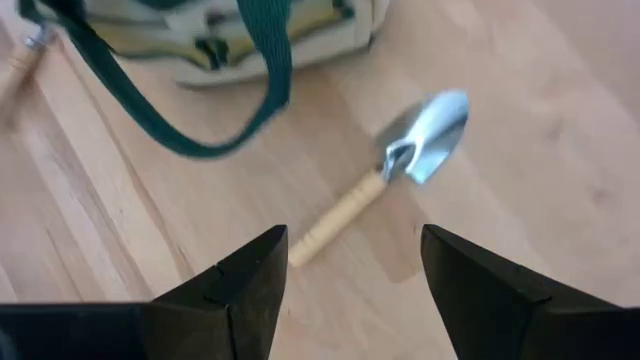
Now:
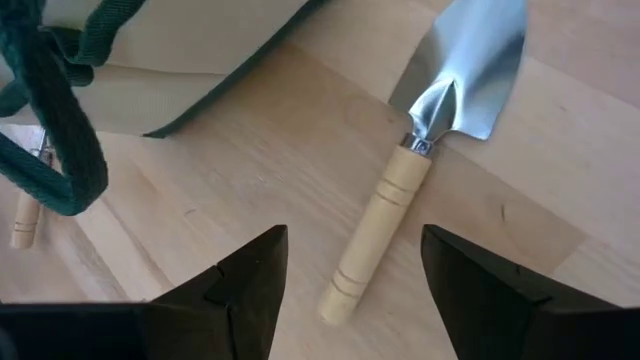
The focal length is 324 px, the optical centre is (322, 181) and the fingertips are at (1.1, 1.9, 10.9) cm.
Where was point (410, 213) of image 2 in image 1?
[363, 212]
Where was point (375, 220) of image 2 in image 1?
[343, 211]
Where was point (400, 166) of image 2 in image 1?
[369, 181]
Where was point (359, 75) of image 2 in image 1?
[361, 113]
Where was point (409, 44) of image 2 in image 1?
[397, 105]
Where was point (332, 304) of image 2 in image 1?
[298, 254]
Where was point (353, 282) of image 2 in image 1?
[316, 244]
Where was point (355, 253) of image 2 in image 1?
[322, 227]
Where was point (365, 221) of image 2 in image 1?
[336, 209]
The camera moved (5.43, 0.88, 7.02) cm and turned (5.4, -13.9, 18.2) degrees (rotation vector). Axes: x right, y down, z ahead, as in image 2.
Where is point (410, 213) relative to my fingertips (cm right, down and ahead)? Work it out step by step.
Match in image 1: (363, 212)
Lens distortion: small
Corrected for the turn = (363, 212) rotated by (-5.4, 13.9, -18.2) degrees = (460, 217)
Disparity in x = 460 - 410 = 50 px
Pixels from centre = 460 - 322 = 138 px
Depth = (focal length · move right - pixels from centre · move ahead) / disparity = (324 · 5.43 - 138 · 7.02) / 50 = (1759.32 - 968.76) / 50 = 790.56 / 50 = 15.8 cm
Right of the camera = (x - centre x) · depth / focal length = (410 - 322) · 15.8 / 324 = 4.3 cm
Down from the camera = (y - centre y) · depth / focal length = (213 - 181) · 15.8 / 324 = 1.6 cm
Offset = (right, down, depth) - fingertips = (4.3, 1.6, 15.8) - (1.1, 1.9, 10.9) = (3.2, -0.3, 4.9) cm
Between the fingers? no
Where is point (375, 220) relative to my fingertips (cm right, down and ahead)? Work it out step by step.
Match in image 1: (343, 211)
Lens distortion: small
Corrected for the turn = (343, 211) rotated by (-5.4, 13.9, -18.2) degrees = (438, 223)
Disparity in x = 438 - 375 = 63 px
Pixels from centre = 438 - 322 = 116 px
Depth = (focal length · move right - pixels from centre · move ahead) / disparity = (324 · 5.43 - 116 · 7.02) / 63 = (1759.32 - 814.32) / 63 = 945 / 63 = 15.0 cm
Right of the camera = (x - centre x) · depth / focal length = (375 - 322) · 15.0 / 324 = 2.5 cm
Down from the camera = (y - centre y) · depth / focal length = (220 - 181) · 15.0 / 324 = 1.8 cm
Offset = (right, down, depth) - fingertips = (2.5, 1.8, 15.0) - (1.1, 1.9, 10.9) = (1.4, -0.1, 4.1) cm
Between the fingers? no
